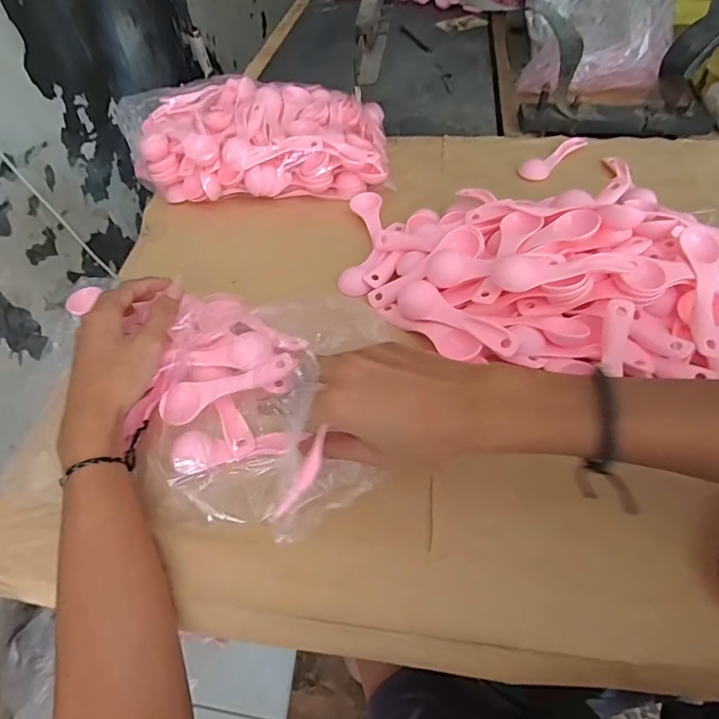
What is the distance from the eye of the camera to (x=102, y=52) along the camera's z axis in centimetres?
113.0

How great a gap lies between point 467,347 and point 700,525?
19.1 centimetres

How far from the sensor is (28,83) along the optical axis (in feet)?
3.07

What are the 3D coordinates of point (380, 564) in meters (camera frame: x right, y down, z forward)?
(0.013, 0.132, 0.305)

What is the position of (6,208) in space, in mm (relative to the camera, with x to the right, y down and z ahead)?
(-673, -287, 906)

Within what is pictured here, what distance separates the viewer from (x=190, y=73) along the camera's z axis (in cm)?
139.3

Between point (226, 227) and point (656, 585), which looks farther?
point (226, 227)

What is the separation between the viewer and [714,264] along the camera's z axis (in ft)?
1.25

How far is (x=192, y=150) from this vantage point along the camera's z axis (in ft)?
1.79

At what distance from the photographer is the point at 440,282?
42.2 centimetres

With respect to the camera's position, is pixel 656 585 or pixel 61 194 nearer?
pixel 656 585

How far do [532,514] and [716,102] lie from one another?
25.57 inches

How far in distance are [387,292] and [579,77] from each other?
1.663 feet

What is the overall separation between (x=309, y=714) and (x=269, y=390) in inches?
35.52

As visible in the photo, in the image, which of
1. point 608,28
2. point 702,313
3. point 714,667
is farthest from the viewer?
point 608,28

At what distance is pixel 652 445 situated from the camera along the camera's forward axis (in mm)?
241

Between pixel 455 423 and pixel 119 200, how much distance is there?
1.21 m

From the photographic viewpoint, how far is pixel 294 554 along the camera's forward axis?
299 mm

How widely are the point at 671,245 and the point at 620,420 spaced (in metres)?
0.24

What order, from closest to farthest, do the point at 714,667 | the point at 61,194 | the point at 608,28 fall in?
1. the point at 714,667
2. the point at 608,28
3. the point at 61,194

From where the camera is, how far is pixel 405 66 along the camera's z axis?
2.696ft

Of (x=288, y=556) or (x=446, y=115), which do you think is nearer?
(x=288, y=556)

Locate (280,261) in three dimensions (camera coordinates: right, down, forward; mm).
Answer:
(-101, -126, 609)
